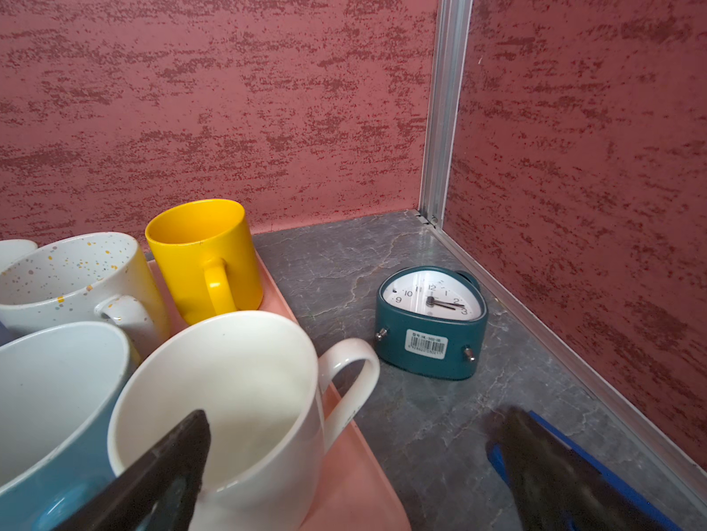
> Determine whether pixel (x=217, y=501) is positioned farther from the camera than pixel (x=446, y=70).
nope
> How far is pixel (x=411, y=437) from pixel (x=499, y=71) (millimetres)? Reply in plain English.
Close to 383 mm.
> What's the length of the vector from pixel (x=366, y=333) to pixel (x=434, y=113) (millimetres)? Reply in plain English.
Somewhere around 340 mm.
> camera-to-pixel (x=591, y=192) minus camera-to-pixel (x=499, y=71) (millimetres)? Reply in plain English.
About -76 mm.
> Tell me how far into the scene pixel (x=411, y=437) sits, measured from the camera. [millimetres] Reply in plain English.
212 mm or so.
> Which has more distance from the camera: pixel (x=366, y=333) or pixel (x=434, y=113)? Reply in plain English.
Pixel (x=434, y=113) is deeper.
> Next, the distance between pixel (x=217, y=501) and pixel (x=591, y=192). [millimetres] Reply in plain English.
Best guess: 347 mm.
